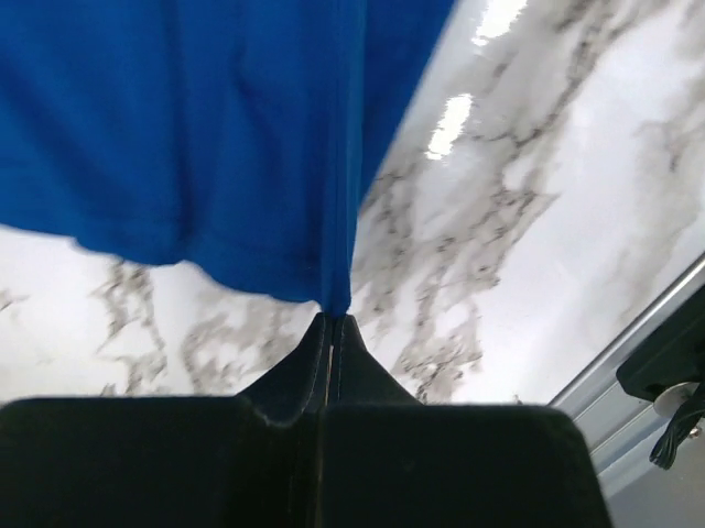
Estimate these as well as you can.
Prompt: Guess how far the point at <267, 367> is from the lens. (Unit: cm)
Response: 22.4

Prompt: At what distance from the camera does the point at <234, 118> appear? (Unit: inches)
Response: 5.8

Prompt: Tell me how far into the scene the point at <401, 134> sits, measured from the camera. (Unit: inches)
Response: 6.0

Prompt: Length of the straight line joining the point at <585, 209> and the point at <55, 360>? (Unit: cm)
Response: 26.5

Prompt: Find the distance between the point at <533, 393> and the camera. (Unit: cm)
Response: 23.0

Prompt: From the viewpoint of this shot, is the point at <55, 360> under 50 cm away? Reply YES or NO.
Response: YES

